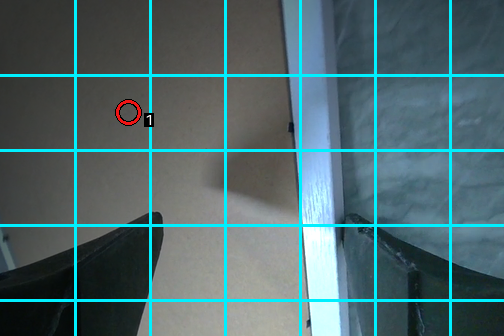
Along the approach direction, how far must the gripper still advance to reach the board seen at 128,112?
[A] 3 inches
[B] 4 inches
[A] 3 inches
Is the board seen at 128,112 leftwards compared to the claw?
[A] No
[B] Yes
[B] Yes
